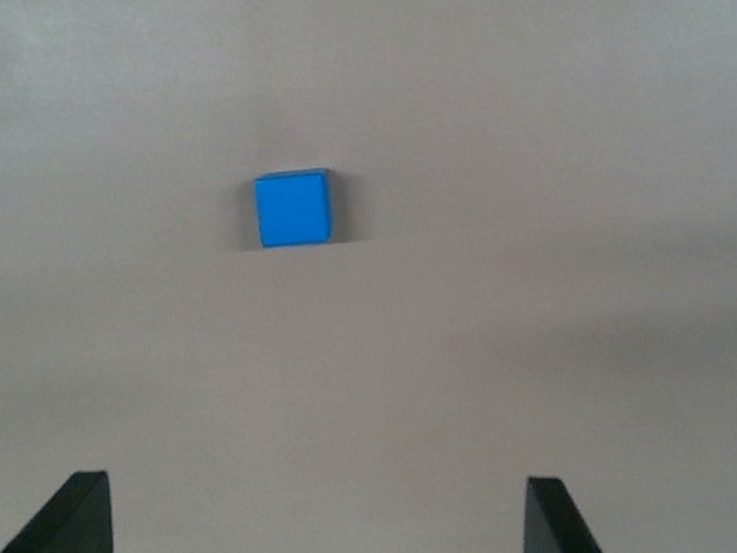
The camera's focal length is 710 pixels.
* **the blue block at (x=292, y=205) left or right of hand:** left
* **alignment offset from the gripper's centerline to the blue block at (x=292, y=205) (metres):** 0.042 to the left, 0.043 up
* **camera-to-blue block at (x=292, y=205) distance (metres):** 0.498
